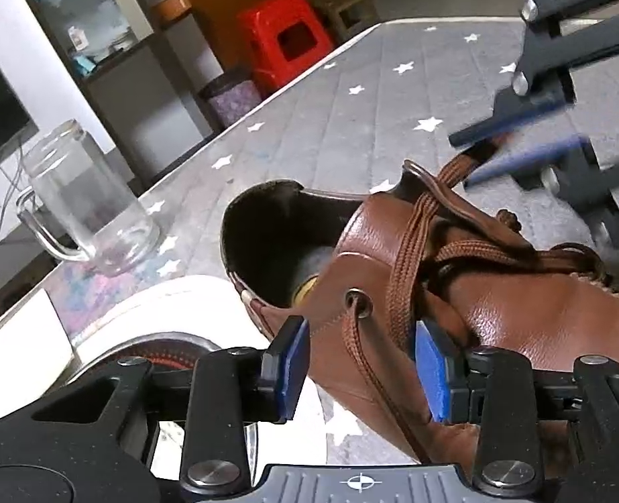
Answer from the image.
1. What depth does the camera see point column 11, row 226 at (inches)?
82.7
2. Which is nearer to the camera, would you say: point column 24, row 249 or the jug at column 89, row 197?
jug at column 89, row 197
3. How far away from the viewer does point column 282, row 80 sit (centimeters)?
213.5
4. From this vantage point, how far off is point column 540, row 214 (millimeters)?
274
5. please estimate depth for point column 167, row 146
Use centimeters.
229.4
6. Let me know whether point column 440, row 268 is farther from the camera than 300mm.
No.
